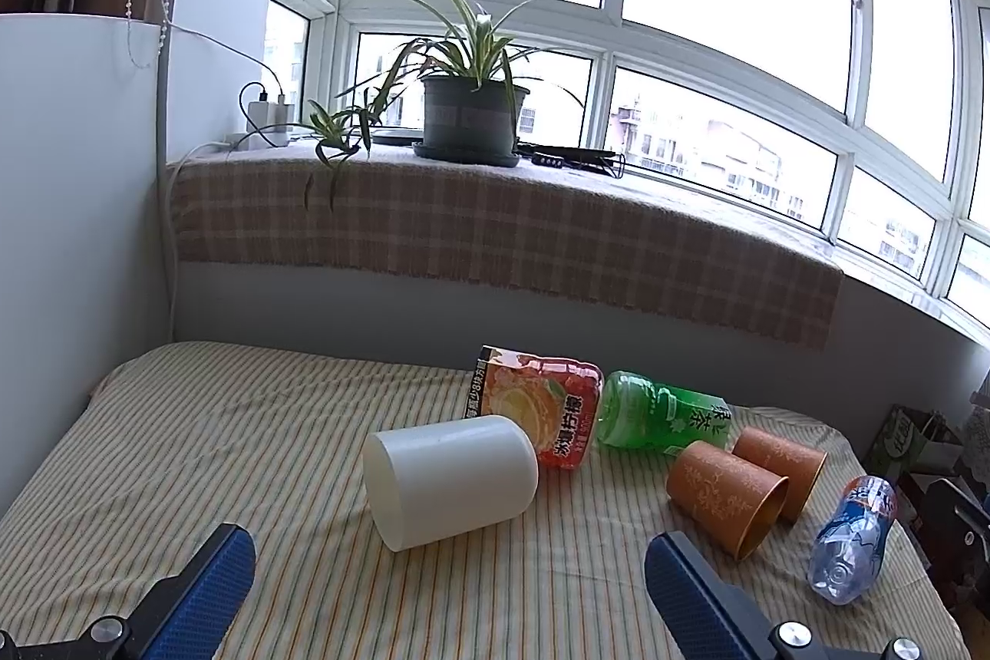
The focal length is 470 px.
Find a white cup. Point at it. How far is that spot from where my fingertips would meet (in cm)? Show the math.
Where the fingertips would meet: at (445, 522), depth ≈ 13.1 cm
White cup: at (441, 479), depth ≈ 26.3 cm
Ahead = object depth - fingertip depth = 26.3 - 13.1 = 13.2 cm
Right of the fingertips ≈ -0.2 cm
Down from the fingertips ≈ 1.0 cm
Distance = √(ahead² + right² + down²) = √(13.2² + (-0.2)² + 1.0²) = 13.2 cm
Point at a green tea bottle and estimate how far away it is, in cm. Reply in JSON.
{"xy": [641, 413], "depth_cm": 36.6}
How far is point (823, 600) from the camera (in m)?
0.257
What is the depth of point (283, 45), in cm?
81.7
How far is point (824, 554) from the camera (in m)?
0.254
